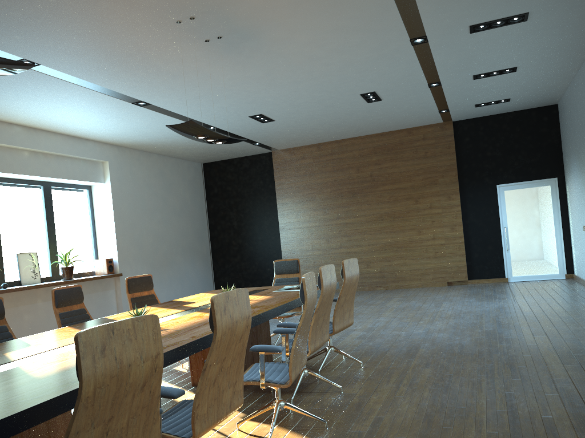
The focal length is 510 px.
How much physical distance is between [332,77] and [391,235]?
5.31 metres

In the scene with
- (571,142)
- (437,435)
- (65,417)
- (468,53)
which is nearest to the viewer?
(65,417)

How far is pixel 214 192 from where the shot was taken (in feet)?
44.9

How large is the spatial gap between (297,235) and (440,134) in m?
4.17

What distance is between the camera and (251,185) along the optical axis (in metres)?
13.3

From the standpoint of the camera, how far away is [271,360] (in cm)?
581

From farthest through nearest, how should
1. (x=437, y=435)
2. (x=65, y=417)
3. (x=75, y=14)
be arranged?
(x=75, y=14), (x=437, y=435), (x=65, y=417)

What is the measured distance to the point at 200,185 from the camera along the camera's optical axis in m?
13.6

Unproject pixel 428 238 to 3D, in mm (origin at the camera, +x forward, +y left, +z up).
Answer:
(11636, -3120, 98)

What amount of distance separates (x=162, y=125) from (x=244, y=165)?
13.7 ft

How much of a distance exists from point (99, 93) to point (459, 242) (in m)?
8.04

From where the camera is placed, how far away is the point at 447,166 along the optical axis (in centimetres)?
1144

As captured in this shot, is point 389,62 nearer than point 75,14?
No

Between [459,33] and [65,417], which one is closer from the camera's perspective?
[65,417]

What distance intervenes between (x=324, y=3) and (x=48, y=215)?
6.75 metres

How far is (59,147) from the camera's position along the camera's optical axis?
913 cm

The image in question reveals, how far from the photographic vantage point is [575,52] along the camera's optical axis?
7388mm

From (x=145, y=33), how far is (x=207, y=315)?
3140 millimetres

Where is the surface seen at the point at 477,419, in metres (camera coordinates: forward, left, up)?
(3.52, -1.28, -1.23)

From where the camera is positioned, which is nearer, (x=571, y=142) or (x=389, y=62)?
(x=389, y=62)

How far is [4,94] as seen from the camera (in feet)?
22.4

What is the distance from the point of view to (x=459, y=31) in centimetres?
618

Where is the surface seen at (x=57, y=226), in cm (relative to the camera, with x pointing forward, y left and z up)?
(958, 445, 31)
